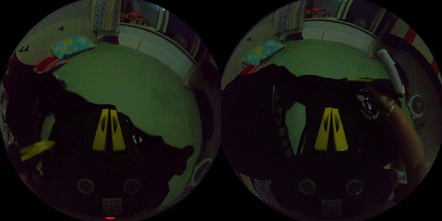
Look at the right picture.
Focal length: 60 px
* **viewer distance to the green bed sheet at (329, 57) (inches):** 19
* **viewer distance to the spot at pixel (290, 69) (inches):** 14
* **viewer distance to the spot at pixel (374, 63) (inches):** 28
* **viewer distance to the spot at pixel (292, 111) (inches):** 10
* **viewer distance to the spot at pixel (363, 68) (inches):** 21
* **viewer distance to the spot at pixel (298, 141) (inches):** 9
